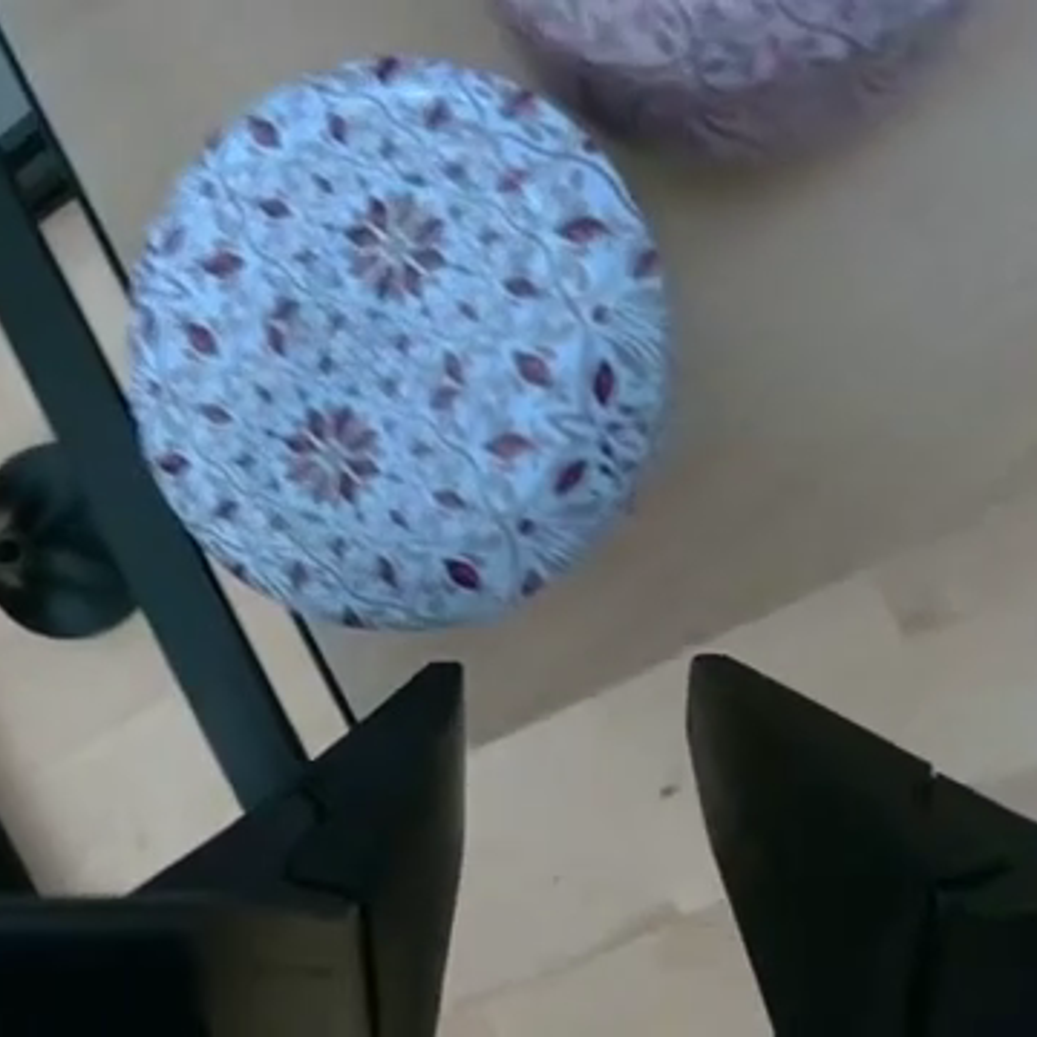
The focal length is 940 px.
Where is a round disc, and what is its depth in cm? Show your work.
Pixel: (56, 586)
Opposite edges: (1, 471), (81, 637)
Apparent size = sqrt((81 - 1)^2 + (637 - 471)^2) = 184 px
Actual size: about 6.1 cm
Distance = focal length * actual size / apparent size = 940 * 6.1 / 184 = 31.2 cm
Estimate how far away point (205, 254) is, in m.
0.102
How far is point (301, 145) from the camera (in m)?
0.098
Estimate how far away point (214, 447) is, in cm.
10.4
